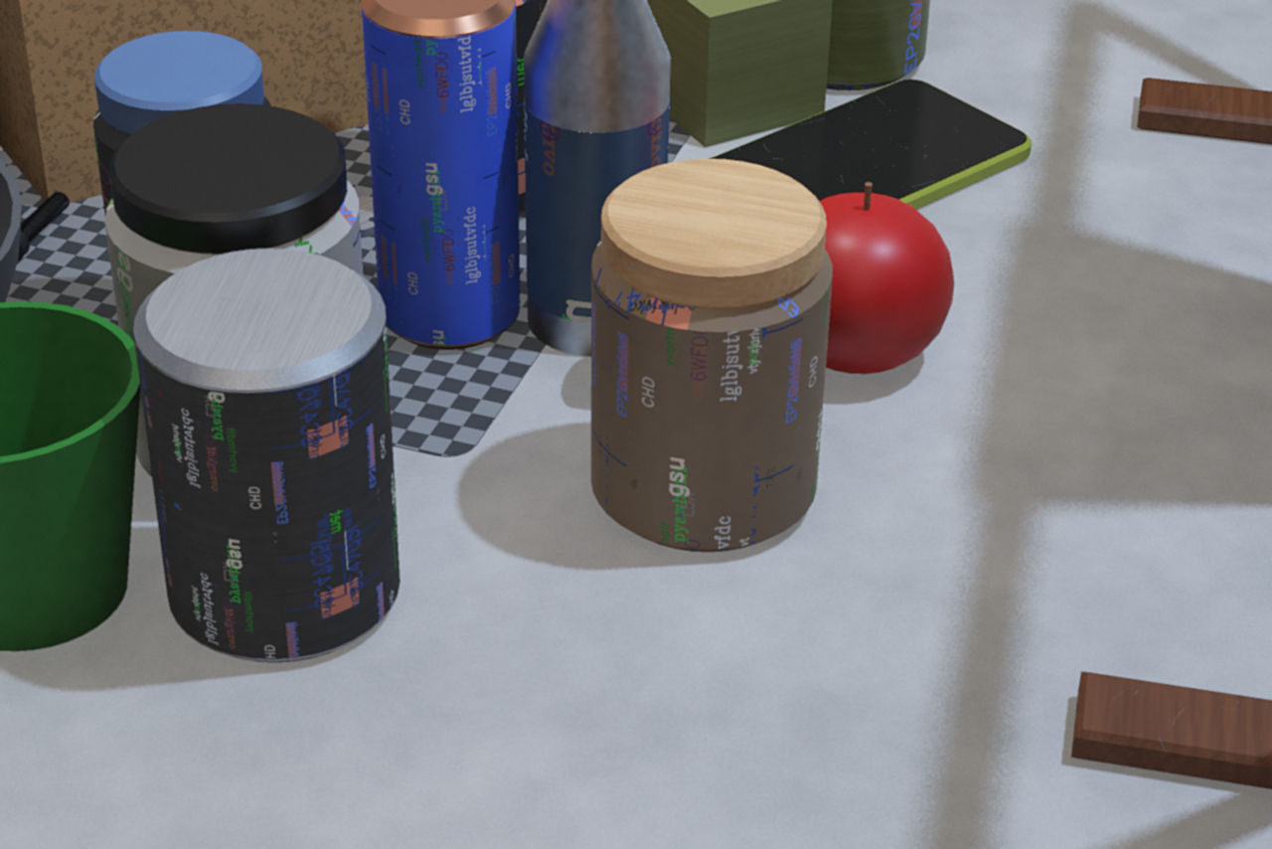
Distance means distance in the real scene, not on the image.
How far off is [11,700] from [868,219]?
1.101ft

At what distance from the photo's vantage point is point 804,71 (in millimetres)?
1022

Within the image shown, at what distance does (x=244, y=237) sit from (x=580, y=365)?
0.571 ft

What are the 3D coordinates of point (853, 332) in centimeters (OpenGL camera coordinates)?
(7.6, 3.2, -84.6)

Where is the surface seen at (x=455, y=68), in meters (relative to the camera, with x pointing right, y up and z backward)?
(-0.061, 0.121, -0.818)

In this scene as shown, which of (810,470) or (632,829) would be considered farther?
(810,470)

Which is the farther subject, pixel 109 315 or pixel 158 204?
pixel 109 315

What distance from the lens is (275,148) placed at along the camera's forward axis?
0.776 meters

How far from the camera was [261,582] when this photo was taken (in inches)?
28.48

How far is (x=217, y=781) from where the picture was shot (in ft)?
2.311

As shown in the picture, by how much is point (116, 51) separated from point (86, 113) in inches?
4.87

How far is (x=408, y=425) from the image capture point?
85.0 centimetres

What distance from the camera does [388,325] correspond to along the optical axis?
2.926ft

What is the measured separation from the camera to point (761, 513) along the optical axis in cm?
78.4

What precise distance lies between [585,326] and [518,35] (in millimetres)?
120

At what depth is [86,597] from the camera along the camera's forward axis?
2.451 feet

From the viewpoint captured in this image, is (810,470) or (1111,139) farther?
(1111,139)
